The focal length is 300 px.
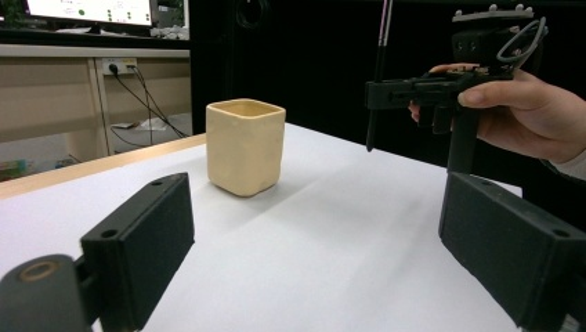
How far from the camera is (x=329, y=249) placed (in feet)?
1.041

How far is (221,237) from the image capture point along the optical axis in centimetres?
31.8

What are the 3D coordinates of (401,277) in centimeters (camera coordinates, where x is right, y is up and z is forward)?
(10.5, -10.8, 29.0)

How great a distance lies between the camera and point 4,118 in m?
1.196

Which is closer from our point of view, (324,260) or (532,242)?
(532,242)

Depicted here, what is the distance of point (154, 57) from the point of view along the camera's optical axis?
4.960 feet

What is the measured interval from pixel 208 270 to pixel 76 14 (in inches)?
72.05

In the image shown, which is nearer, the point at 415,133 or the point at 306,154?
the point at 306,154

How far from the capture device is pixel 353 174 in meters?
0.498

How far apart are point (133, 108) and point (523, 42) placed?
1708 millimetres

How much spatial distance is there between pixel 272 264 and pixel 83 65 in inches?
58.71

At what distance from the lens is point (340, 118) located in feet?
3.863

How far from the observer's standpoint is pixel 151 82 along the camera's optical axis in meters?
1.611

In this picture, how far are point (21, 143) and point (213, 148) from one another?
1402 mm

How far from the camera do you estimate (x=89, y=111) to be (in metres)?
1.430

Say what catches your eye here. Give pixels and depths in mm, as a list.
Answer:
- cup (245, 147): 358 mm
- pen (379, 76): 283 mm

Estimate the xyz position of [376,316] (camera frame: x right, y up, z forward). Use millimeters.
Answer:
(69, -124, 246)

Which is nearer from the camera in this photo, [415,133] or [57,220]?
[57,220]
